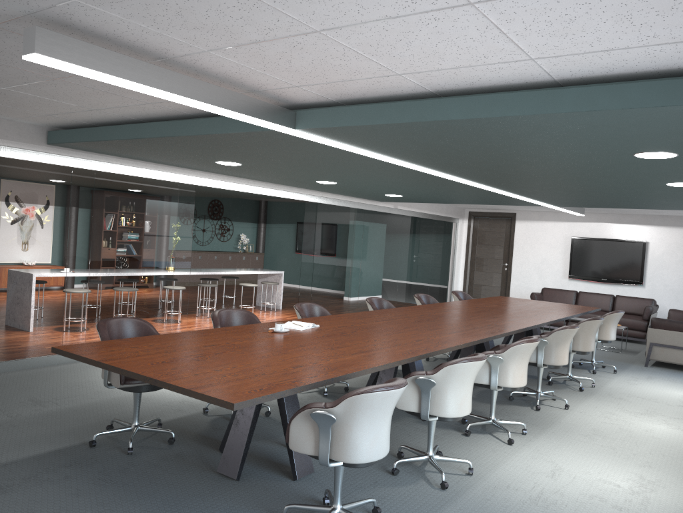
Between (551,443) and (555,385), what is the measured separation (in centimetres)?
201

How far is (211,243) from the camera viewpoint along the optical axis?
14805mm

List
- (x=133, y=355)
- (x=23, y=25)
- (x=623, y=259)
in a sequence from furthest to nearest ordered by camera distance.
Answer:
(x=623, y=259), (x=133, y=355), (x=23, y=25)

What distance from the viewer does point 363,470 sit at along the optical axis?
11.8ft

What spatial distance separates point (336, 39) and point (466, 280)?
10801 millimetres

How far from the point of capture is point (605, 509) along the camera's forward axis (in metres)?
3.28

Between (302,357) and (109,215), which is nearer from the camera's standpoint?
(302,357)

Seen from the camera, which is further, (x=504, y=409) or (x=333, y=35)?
(x=504, y=409)

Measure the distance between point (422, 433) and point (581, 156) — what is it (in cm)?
224

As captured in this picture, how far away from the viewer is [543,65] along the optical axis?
2541mm

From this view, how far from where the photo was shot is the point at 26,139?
5149 millimetres

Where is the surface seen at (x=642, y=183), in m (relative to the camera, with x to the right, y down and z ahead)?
(2.55, -0.62, 5.01)

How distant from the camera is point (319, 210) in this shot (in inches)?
345

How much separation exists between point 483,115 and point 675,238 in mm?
9216

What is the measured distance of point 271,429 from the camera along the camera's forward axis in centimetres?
421

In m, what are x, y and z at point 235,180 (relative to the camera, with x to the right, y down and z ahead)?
(-1.30, -0.92, 7.21)

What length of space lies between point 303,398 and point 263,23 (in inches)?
138

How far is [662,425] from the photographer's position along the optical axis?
16.4 feet

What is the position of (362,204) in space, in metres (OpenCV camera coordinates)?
(0.34, -0.84, 9.65)

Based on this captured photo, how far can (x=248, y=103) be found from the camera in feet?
10.7

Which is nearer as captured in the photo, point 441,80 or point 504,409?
point 441,80

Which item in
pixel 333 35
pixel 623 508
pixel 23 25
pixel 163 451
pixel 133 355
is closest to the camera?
pixel 333 35

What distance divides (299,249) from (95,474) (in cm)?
1217
